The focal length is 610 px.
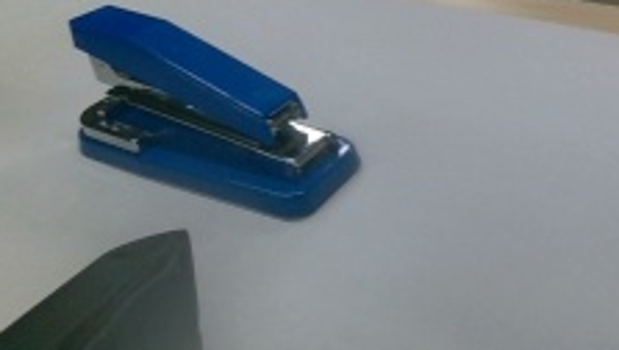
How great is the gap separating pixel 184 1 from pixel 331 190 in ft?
0.89

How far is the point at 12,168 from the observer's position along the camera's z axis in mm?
307

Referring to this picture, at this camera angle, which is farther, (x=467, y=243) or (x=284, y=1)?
(x=284, y=1)

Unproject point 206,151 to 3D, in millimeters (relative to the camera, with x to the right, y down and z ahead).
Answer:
(-42, -10, 269)

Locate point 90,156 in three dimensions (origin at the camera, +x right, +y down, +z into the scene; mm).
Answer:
(-99, -8, 302)

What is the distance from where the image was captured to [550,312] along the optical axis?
0.604 ft

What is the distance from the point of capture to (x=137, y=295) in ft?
0.25

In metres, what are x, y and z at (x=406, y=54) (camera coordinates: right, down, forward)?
(0.058, -0.071, 0.355)

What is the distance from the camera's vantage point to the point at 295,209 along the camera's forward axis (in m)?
0.24

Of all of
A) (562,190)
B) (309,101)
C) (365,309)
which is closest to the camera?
(365,309)

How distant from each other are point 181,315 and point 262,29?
344mm

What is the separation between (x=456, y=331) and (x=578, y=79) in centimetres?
18.4

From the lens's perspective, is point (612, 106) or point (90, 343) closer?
point (90, 343)

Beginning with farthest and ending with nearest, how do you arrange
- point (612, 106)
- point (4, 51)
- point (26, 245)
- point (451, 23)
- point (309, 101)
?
point (4, 51), point (451, 23), point (309, 101), point (612, 106), point (26, 245)

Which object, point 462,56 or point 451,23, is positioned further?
point 451,23

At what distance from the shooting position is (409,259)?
21.5cm

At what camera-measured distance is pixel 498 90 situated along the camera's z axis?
12.03 inches

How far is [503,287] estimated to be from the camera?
19.6cm

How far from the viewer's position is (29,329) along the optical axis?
70 millimetres

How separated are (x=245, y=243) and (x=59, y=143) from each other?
0.13 m

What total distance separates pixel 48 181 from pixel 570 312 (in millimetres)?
229

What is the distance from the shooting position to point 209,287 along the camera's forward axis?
0.22m

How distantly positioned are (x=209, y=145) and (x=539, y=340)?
0.16 m
